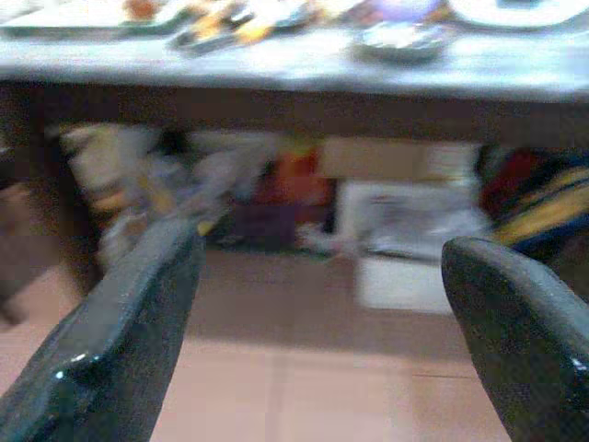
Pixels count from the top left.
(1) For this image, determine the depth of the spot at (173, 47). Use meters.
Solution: Its depth is about 0.581 meters.
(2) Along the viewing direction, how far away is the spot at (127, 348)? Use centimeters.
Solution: The spot at (127, 348) sits about 6.1 centimeters away.
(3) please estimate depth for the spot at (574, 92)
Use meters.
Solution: Its depth is about 0.484 meters.
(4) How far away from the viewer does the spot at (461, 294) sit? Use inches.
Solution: It's 3.7 inches away.
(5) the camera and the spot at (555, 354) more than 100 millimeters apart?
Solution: nope
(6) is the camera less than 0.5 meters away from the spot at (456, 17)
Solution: nope
